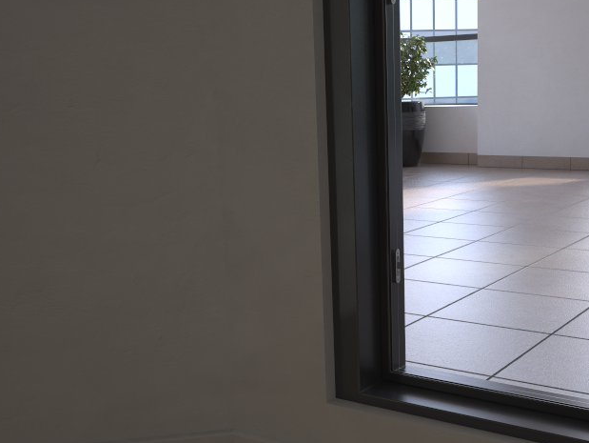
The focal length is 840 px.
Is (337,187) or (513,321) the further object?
(513,321)

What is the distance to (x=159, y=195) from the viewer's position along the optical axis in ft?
5.53

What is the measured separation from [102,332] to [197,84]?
529 millimetres

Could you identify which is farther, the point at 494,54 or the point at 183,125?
the point at 494,54

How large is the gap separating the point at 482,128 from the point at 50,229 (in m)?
5.67

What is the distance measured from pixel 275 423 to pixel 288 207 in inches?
17.7

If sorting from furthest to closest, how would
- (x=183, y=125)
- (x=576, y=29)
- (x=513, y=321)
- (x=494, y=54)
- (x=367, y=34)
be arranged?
1. (x=494, y=54)
2. (x=576, y=29)
3. (x=513, y=321)
4. (x=183, y=125)
5. (x=367, y=34)

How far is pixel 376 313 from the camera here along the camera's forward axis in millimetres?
1632

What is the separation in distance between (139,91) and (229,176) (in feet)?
0.77

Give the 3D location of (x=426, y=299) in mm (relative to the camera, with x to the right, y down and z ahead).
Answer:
(436, 257, 2753)

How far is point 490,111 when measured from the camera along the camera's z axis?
6.85 meters

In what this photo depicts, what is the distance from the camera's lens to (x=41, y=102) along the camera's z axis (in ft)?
5.36

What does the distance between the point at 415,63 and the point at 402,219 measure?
5554mm

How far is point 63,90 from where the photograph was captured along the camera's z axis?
1634mm

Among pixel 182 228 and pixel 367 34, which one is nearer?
pixel 367 34

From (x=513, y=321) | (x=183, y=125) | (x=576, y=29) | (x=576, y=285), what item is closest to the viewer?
(x=183, y=125)

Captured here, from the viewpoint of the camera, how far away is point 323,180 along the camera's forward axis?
1563 millimetres

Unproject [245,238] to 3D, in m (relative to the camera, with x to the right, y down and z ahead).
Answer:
(-0.10, 0.03, 1.68)

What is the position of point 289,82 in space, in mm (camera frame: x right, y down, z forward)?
(-8, -254, 1558)

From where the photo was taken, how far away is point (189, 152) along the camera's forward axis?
1.68 metres

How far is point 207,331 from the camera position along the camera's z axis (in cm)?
174

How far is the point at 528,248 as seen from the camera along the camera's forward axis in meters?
3.52

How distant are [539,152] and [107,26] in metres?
5.52
